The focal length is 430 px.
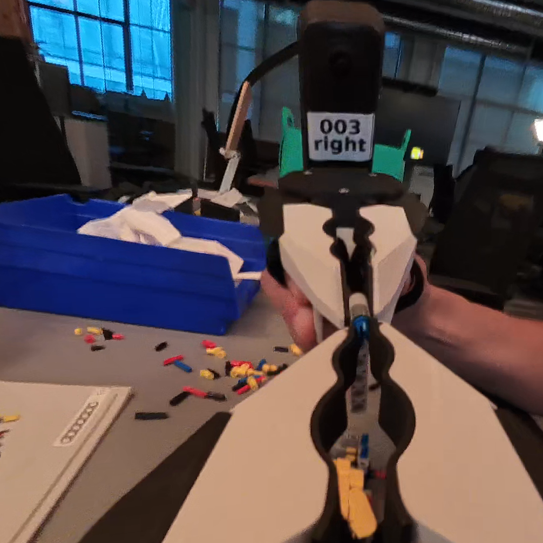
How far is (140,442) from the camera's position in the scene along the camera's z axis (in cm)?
34.4

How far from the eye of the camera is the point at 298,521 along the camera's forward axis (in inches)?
2.54

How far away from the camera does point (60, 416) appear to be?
0.371 metres

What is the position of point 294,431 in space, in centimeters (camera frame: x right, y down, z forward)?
(0.5, 3.3, 8.5)

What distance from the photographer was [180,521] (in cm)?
6.9

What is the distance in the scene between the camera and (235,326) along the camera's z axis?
584mm

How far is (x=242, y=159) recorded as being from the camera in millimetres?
4509

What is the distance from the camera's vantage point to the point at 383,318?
0.536 feet

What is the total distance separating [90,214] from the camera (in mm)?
751

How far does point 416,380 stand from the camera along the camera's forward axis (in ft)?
0.316

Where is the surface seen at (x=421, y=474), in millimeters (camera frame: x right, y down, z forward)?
(27, 37, 69)

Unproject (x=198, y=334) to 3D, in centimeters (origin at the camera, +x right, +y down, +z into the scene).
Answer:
(-8.3, 8.3, 55.3)
